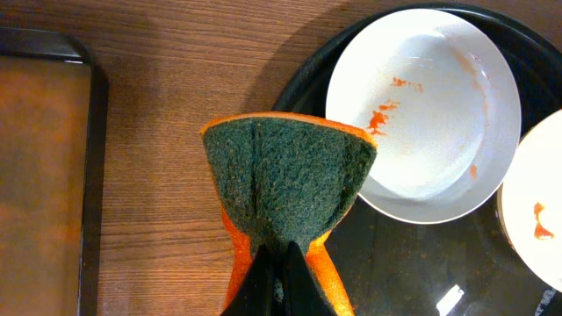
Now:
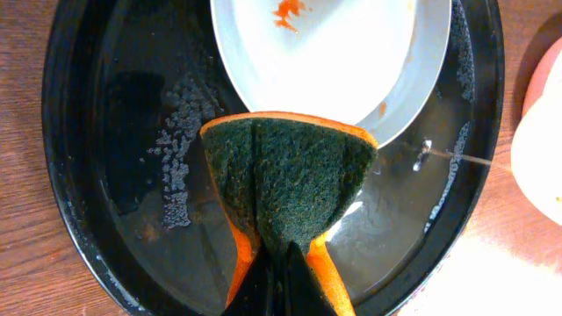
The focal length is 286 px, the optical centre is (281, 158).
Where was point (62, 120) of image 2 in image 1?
hidden
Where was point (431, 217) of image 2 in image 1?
[542, 301]
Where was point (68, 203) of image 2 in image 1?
hidden
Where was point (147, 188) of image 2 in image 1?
hidden
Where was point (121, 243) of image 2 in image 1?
hidden
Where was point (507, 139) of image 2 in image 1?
out of view
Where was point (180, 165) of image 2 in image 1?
hidden
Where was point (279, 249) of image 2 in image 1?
on the gripper
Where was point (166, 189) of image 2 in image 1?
hidden
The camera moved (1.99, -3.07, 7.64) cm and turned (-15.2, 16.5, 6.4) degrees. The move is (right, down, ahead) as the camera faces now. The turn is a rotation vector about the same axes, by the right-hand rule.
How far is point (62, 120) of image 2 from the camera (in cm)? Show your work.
In image 1: hidden, so can't triangulate
Depth by eye ~ 13.3 cm
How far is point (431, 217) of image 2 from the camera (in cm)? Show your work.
In image 1: (542, 301)
Lens distortion: small
Without the rotation = (542, 301) rotated by (15.2, -16.5, -6.4) degrees = (415, 181)
Shift in y = 181 - 217 = -36 px
Pixels from centre = 181 - 158 = 23 px
Depth = (focal length * move down - pixels from centre * move ahead) / shift = (286 * (-3.07) - 23 * 7.64) / (-36) = (-878.02 - 175.72) / (-36) = -1053.74 / (-36) = 29.3 cm
